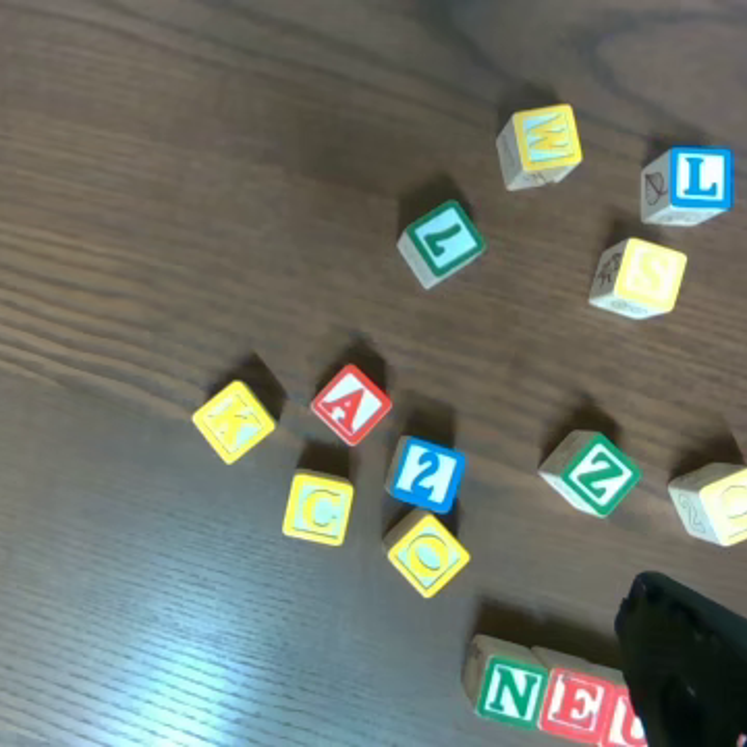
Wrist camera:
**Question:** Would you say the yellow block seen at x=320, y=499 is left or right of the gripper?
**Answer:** Looks like right.

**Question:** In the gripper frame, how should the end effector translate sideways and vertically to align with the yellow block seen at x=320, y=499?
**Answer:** It's 1.6 cm to the right and 12.4 cm down in the gripper's frame.

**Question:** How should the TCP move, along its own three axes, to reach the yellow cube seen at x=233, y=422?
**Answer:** The fingertips will meet the yellow cube seen at x=233, y=422 after a gripper-frame move of 2.6 cm to the left, 9.2 cm down and 21.2 cm forward.

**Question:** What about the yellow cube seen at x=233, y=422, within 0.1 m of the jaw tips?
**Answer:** No.

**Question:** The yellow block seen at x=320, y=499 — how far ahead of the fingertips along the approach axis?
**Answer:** Estimated 19.4 cm.

